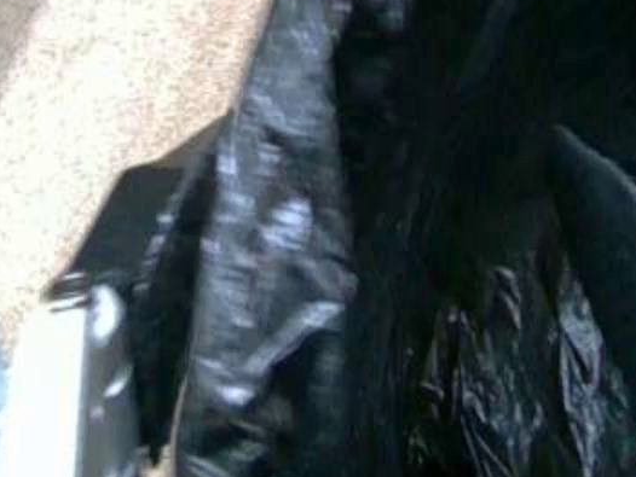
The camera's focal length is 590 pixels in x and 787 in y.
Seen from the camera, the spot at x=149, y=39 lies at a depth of 39 centimeters.
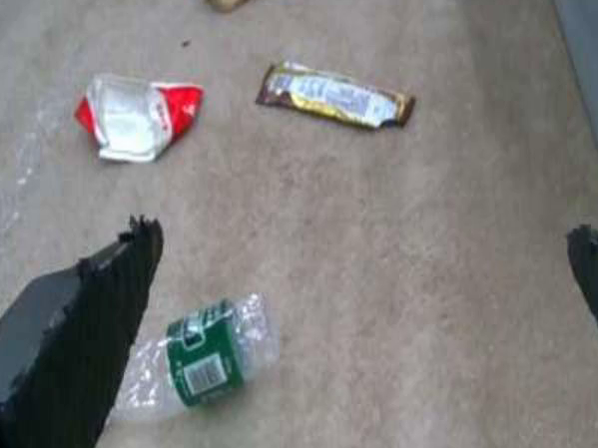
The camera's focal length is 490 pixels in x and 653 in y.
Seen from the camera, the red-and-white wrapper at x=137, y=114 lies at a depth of 63 centimeters.
